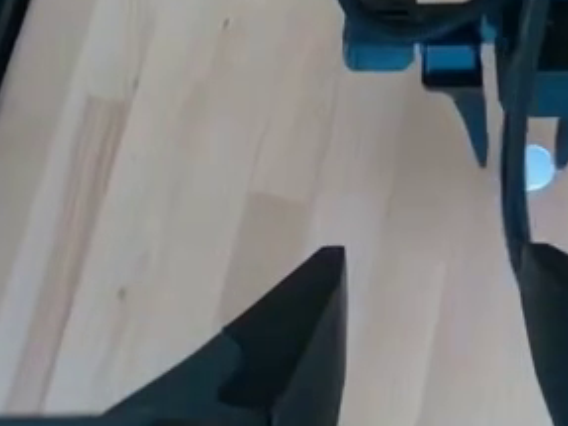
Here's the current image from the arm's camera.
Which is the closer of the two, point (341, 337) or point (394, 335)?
Point (341, 337).

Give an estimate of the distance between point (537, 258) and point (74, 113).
17 in.

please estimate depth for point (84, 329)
18 in.

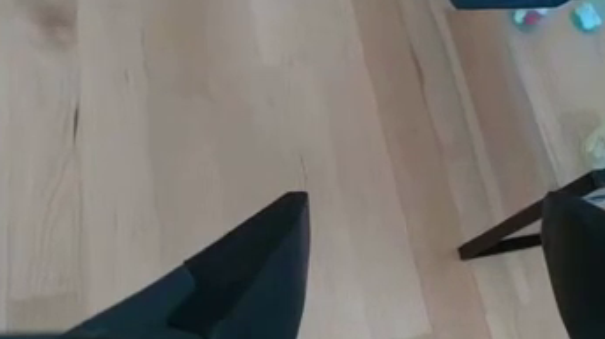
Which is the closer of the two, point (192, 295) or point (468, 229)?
Point (192, 295).

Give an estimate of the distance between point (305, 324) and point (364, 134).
6 in.

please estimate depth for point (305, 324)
17 in.

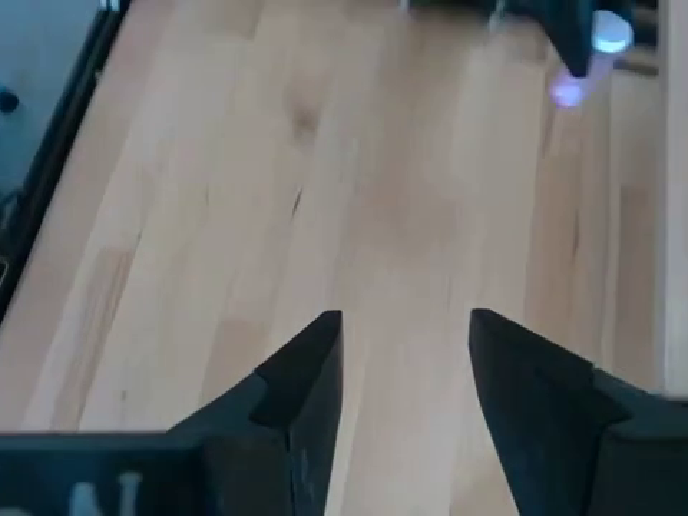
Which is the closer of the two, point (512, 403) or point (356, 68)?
Point (512, 403).

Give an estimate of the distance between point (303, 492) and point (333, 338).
1 in.

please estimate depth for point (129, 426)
16 in.

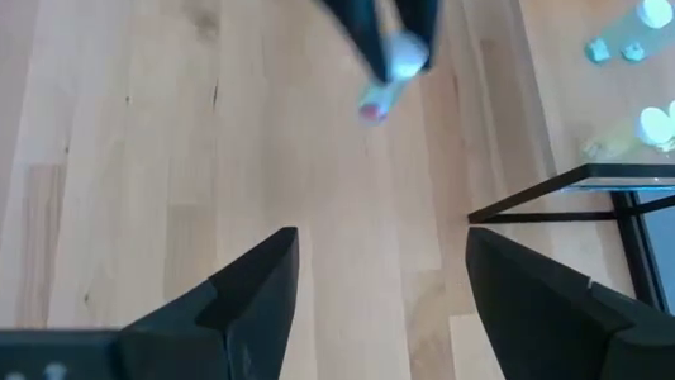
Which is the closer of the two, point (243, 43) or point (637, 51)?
Point (637, 51).

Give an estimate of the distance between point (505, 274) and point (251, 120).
16 in.

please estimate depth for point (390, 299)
17 in.

